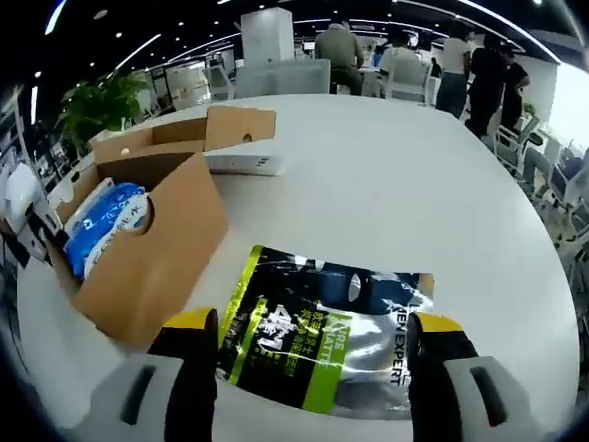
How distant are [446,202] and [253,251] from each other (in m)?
0.239

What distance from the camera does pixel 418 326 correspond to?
81mm

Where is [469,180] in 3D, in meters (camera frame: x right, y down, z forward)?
(0.280, -0.065, 0.248)

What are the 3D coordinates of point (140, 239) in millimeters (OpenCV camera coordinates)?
(-104, 13, 115)

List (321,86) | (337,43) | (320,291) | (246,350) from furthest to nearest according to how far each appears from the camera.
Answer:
1. (337,43)
2. (321,86)
3. (320,291)
4. (246,350)

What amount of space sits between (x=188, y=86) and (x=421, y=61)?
503.8 centimetres

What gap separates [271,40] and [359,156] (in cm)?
513.7

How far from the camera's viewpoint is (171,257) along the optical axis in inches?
5.69

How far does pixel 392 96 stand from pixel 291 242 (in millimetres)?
2145

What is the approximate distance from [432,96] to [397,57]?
0.583 meters

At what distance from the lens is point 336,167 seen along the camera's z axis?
29.1cm

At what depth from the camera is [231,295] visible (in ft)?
0.546

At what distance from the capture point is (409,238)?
7.43 inches

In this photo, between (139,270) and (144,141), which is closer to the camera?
(139,270)

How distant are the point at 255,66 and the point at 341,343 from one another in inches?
40.65

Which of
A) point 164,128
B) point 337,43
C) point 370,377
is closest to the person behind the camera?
point 370,377

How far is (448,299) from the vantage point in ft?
0.447

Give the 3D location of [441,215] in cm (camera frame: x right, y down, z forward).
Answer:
(17.1, -0.6, 20.4)

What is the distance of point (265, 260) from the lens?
0.608 feet

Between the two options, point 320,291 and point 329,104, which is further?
point 329,104

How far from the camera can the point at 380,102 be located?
0.591 metres

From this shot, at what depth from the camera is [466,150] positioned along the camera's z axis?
0.328 m

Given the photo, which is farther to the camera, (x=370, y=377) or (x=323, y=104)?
(x=323, y=104)
